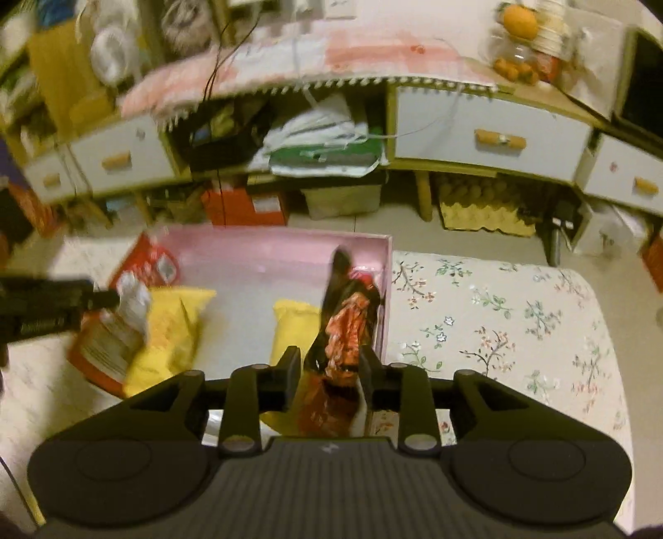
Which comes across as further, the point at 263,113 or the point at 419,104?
the point at 263,113

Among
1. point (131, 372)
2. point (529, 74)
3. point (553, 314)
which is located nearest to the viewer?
point (131, 372)

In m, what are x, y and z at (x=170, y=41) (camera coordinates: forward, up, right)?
(0.605, 0.704, -0.467)

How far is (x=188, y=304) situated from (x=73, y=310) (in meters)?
0.106

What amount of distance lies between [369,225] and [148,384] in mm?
690

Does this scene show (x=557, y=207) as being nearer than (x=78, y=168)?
Yes

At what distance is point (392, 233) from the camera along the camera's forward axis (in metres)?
0.784

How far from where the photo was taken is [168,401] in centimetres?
7.2

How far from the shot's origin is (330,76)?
49.5 cm

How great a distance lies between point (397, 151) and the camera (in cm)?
61.7

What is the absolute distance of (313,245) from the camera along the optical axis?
0.301 metres

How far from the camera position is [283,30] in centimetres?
62.7

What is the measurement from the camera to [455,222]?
764 millimetres

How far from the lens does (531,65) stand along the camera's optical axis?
0.499 metres

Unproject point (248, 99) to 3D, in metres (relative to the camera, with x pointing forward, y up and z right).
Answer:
(0.625, 0.433, -0.193)

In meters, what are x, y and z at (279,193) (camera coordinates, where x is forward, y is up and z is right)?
(0.757, 0.225, -0.127)

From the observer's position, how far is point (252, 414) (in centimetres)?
6.6

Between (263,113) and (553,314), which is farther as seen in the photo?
(263,113)

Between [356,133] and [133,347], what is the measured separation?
1.907 feet

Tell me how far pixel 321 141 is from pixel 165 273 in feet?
1.502

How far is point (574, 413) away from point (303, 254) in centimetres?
30.9

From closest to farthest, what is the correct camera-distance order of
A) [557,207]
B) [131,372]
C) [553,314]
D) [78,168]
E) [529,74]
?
[131,372]
[553,314]
[529,74]
[557,207]
[78,168]

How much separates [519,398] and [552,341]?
0.781 feet
